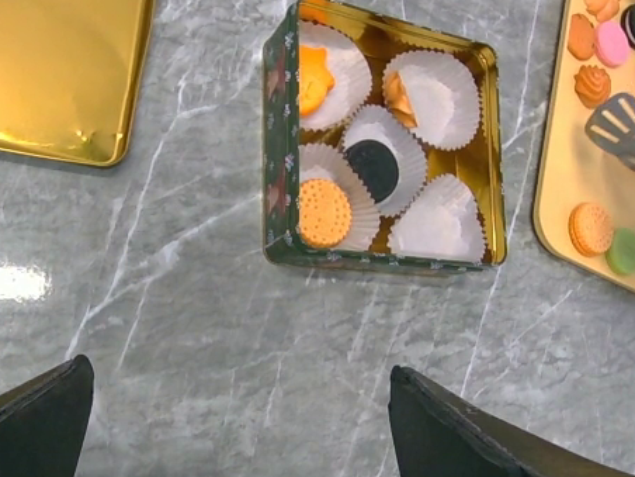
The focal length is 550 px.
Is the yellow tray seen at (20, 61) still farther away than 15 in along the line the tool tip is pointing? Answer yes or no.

No.

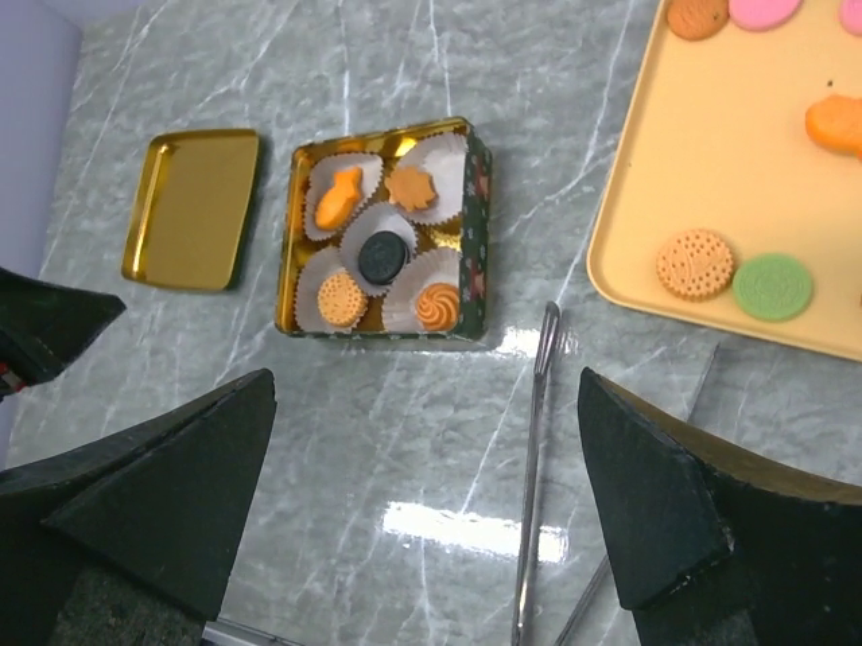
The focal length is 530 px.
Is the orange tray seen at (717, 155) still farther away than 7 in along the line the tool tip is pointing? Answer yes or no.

Yes.

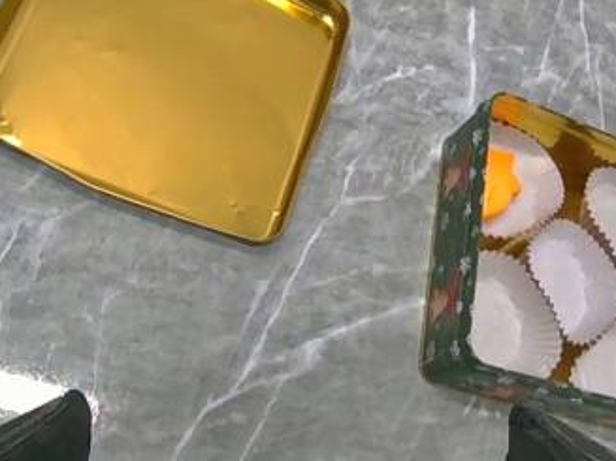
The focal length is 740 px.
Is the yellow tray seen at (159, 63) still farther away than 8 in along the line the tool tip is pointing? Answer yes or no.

Yes.

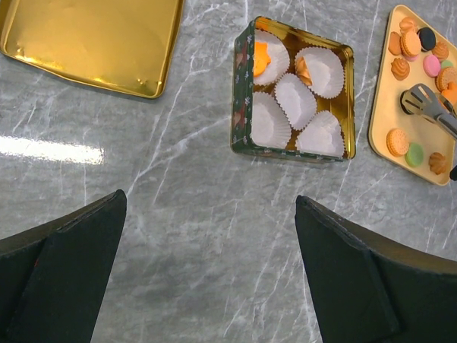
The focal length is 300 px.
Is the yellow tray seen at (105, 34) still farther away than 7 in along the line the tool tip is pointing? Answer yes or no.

Yes.

